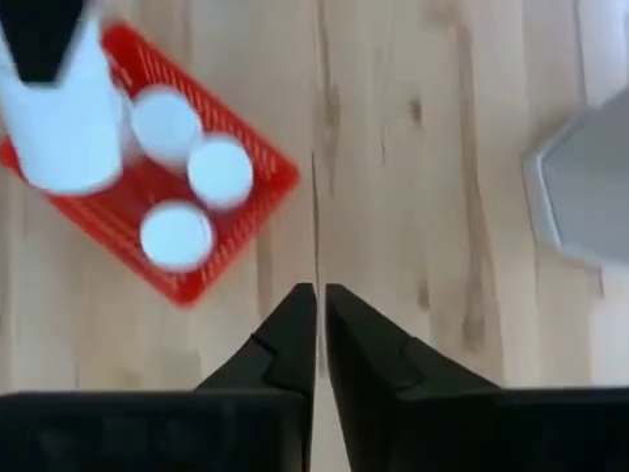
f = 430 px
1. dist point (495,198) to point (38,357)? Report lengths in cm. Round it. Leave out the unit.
36
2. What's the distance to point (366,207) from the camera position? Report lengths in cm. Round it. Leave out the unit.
33
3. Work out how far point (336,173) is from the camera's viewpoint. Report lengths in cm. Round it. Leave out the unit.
33
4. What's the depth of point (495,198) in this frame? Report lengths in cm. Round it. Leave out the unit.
35
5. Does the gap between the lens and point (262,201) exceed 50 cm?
No.
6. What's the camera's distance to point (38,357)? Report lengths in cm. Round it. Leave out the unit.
29
